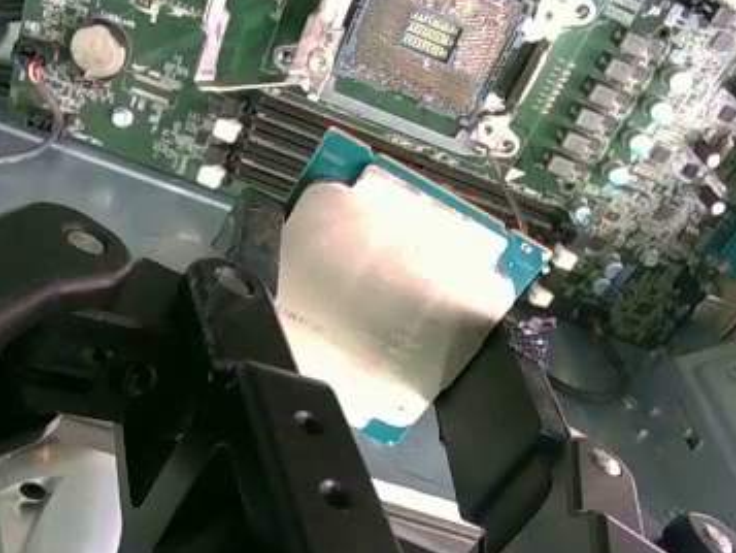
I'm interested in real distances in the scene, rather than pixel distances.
How far do you reckon the spot at pixel column 710, row 395 is from the spot at pixel column 85, row 353?
27 cm
The spot at pixel column 520, row 510: less than 7 cm from camera? Answer yes or no.
no
The spot at pixel column 450, row 405 — depth?
15 cm
Compare the depth of the spot at pixel column 710, row 395 and the spot at pixel column 85, row 353. Which is farther?
the spot at pixel column 710, row 395
Calculate the distance from the spot at pixel column 450, row 405 to the spot at pixel column 223, row 355.
7 cm
Depth of the spot at pixel column 116, row 296 from the viewer?
10 cm
